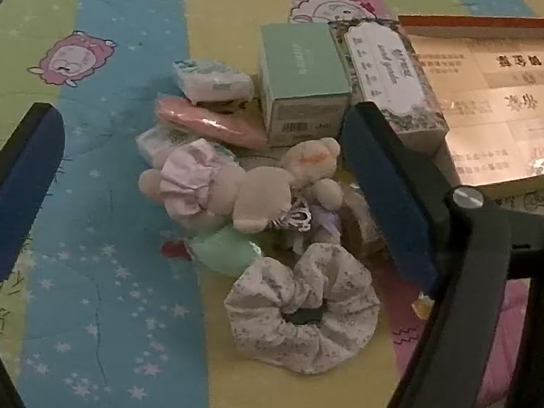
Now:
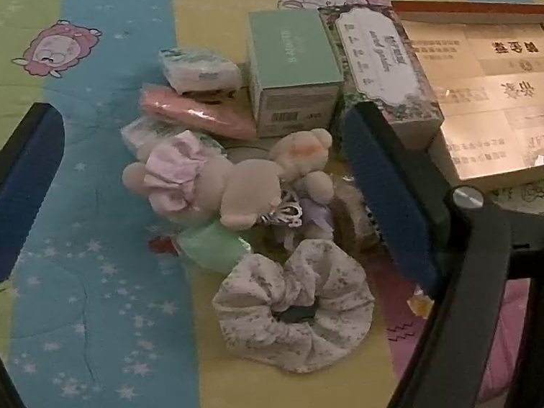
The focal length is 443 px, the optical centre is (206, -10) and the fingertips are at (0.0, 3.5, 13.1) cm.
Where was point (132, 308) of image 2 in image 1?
[145, 310]
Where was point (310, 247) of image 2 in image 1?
[319, 250]
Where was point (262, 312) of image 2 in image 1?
[272, 313]
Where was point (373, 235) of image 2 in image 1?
[379, 240]
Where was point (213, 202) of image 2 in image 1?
[226, 207]
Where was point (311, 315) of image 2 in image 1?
[319, 317]
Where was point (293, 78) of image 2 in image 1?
[304, 89]
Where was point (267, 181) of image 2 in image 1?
[278, 188]
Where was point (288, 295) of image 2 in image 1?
[297, 297]
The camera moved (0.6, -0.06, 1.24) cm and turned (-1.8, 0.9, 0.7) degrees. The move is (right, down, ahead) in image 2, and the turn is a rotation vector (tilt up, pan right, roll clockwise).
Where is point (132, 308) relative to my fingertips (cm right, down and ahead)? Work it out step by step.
Same point in image 1: (145, 310)
Lens distortion: noticeable, but triangulation still works here
Without the rotation = (145, 310) rotated by (1.8, -0.9, -0.7) degrees = (143, 291)
Disparity in y = 291 − 308 = -17 px
Pixels from centre = 291 − (-10) = 301 px
Depth = (focal length × move down − pixels from centre × move ahead) / disparity = (443 × (-0.06) − 301 × 1.24) / (-17) = (-26.58 − 373.24) / (-17) = -399.82 / (-17) = 23.5 cm
Right of the camera ≈ -4.9 cm
Down from the camera ≈ 21.1 cm
Offset = (right, down, depth) − fingertips = (-4.9, 21.1, 23.5) − (0.0, 3.5, 13.1) = (-4.9, 17.6, 10.4) cm
Between the fingers? no
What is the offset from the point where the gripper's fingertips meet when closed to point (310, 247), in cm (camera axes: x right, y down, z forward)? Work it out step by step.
Same point in image 1: (319, 250)
Lens distortion: too large to triangulate
Estimated depth ≈ 23.4 cm
Right of the camera ≈ 6.4 cm
Down from the camera ≈ 15.8 cm
Offset = (right, down, depth) − fingertips = (6.4, 15.8, 23.4) − (0.0, 3.5, 13.1) = (6.4, 12.3, 10.3) cm
Between the fingers? no
